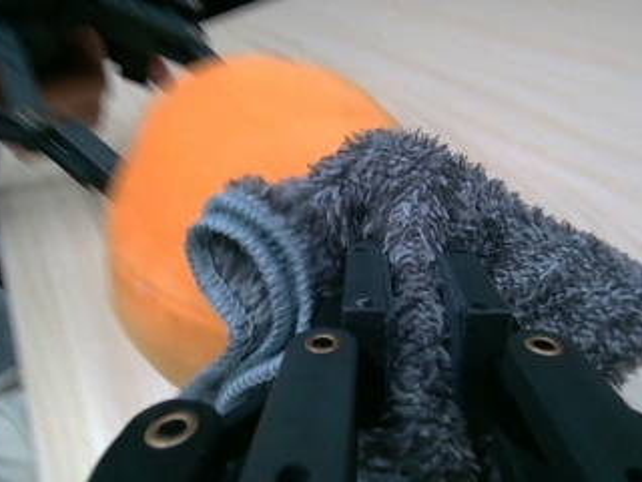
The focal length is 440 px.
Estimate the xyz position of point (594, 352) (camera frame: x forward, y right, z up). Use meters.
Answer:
(0.087, 0.058, -0.024)

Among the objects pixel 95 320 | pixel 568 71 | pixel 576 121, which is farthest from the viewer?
pixel 568 71

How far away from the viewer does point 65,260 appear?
27.0 centimetres

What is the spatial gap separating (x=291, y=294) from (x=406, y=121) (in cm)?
23.8

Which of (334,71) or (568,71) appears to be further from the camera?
(334,71)

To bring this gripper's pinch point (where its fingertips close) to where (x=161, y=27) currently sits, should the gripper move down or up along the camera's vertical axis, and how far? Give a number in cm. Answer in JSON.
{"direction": "up", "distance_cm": 10.4}

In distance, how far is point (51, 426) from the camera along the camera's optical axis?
0.624 feet

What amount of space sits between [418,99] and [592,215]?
0.160m

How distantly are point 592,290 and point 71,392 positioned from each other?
208mm

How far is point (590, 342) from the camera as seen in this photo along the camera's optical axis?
88 millimetres

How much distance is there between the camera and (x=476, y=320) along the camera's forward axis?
0.226 feet

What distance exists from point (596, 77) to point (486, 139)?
4.24 inches

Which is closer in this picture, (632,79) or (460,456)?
(460,456)

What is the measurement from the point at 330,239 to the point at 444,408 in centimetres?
4.2

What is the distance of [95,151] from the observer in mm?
173

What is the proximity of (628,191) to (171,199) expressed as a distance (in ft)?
0.711

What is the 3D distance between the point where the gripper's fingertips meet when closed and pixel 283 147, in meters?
0.047

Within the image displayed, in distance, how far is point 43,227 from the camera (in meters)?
0.299

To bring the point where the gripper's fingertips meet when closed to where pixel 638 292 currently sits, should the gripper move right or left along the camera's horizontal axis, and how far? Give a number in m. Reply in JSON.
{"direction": "right", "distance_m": 0.051}

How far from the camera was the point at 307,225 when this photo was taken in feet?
0.310

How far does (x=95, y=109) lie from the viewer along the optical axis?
23.4cm

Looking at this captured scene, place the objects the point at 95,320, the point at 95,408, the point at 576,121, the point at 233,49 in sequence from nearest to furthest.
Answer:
the point at 95,408, the point at 95,320, the point at 576,121, the point at 233,49

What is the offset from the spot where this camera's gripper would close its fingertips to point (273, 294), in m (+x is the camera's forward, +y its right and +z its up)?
(-0.019, -0.029, -0.005)

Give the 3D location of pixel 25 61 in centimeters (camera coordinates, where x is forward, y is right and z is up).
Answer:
(18.2, -11.6, 7.1)

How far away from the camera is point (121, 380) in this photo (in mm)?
198

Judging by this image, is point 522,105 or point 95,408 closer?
point 95,408

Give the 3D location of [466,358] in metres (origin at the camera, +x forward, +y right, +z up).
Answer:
(0.071, 0.025, -0.020)
